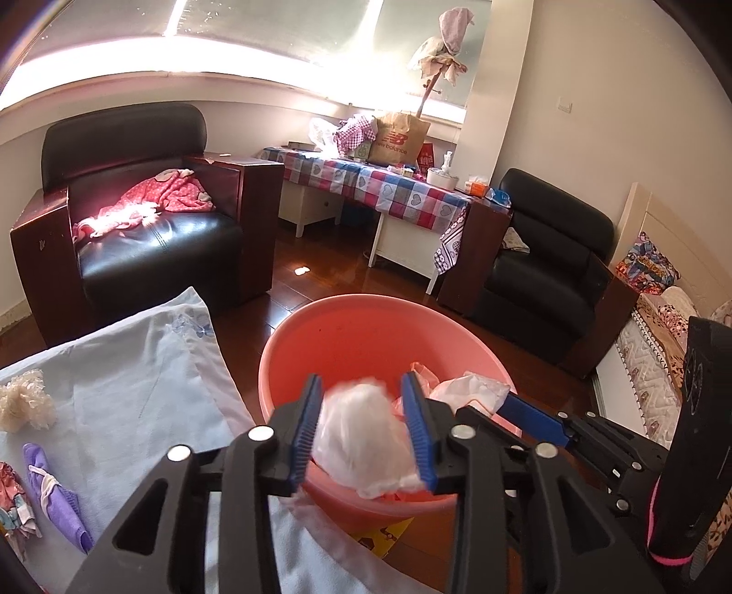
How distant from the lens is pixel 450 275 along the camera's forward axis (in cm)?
123.9

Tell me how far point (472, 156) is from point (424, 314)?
161.1 cm

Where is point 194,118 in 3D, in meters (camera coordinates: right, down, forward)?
(-0.766, -0.870, 0.875)

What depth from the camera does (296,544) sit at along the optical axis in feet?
0.392

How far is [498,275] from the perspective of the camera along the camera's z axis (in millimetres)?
1096

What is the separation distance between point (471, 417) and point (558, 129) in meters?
1.960

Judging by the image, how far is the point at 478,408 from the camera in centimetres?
15.2

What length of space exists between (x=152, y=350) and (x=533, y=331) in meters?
1.333

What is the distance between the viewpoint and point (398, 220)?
1.336 metres

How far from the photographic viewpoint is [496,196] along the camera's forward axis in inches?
51.56

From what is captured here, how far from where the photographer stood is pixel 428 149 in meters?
1.670

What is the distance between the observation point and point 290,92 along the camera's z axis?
1.334 meters

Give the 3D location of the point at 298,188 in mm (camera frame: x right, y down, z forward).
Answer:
(-388, -723, 1535)

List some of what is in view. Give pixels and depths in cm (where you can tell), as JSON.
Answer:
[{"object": "light blue cloth", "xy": [137, 379], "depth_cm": 18.3}, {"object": "purple rag", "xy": [46, 485]}, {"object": "beige fluffy scrap", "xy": [23, 402]}, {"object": "crumpled white plastic bag", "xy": [362, 439]}, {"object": "pink plastic basin", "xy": [366, 305], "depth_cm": 29.6}, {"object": "checked table", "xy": [389, 192], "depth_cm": 126.2}]

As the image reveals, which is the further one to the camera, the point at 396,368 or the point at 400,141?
the point at 400,141

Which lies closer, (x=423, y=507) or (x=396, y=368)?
(x=423, y=507)

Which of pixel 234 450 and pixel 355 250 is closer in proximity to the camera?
pixel 234 450

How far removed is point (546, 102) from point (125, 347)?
2.146m
